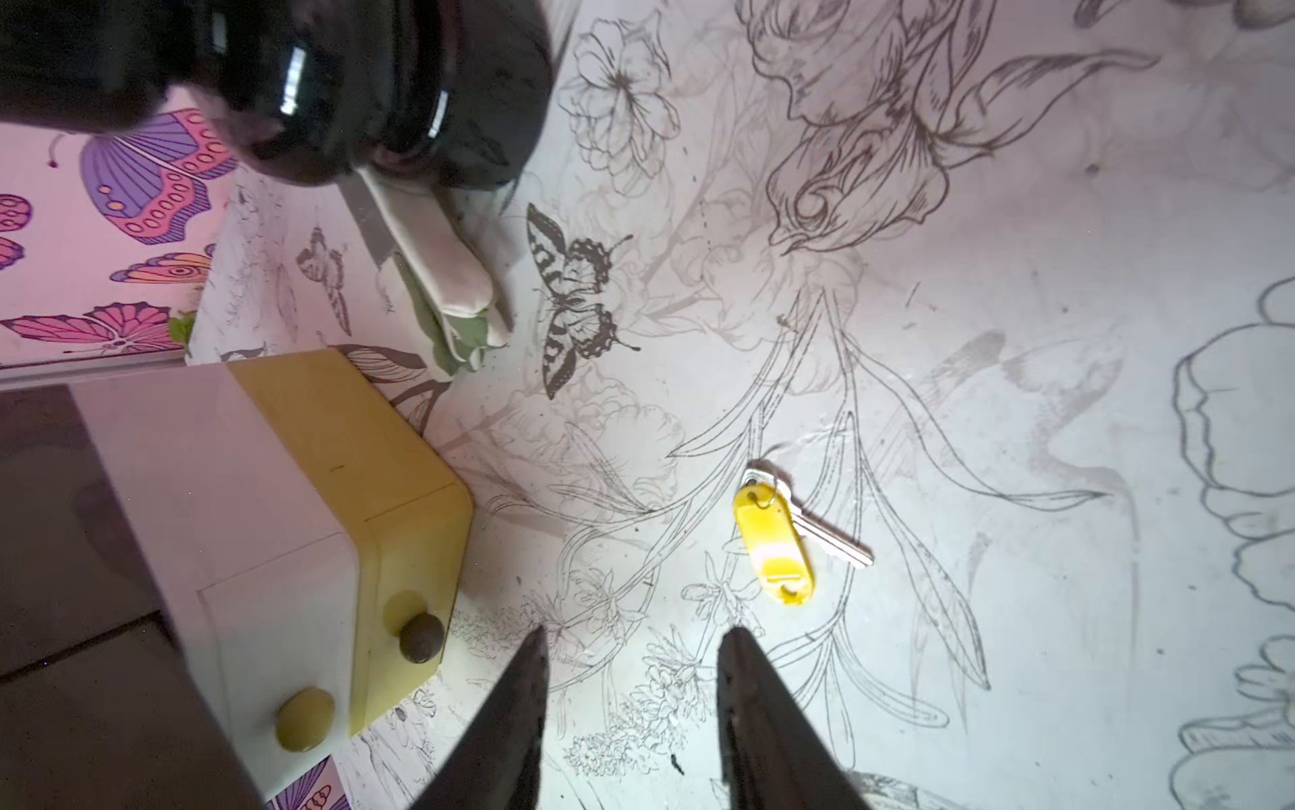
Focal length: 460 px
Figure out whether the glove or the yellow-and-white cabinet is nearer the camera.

the glove

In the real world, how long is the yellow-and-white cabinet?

257 millimetres

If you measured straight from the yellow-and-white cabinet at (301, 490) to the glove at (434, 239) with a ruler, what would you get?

163 millimetres

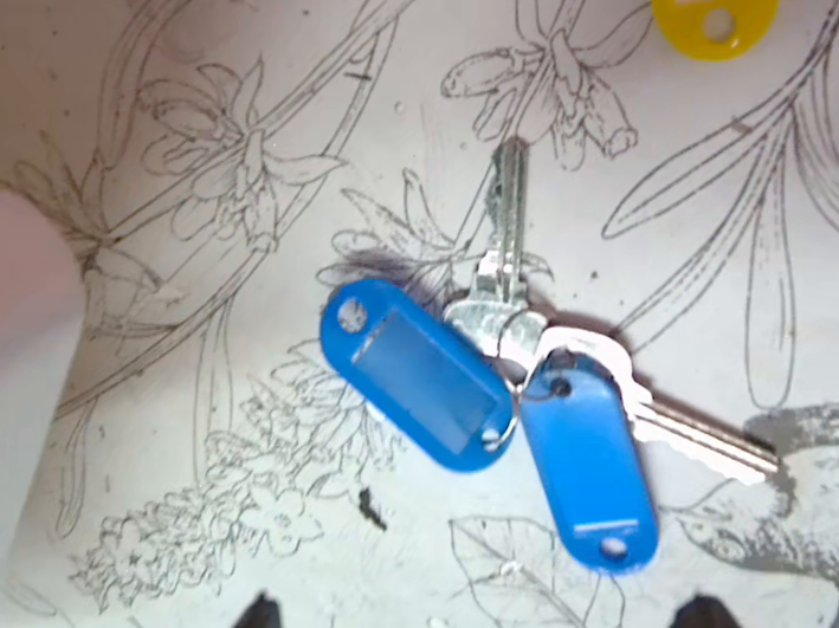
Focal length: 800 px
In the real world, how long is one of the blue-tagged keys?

49 millimetres

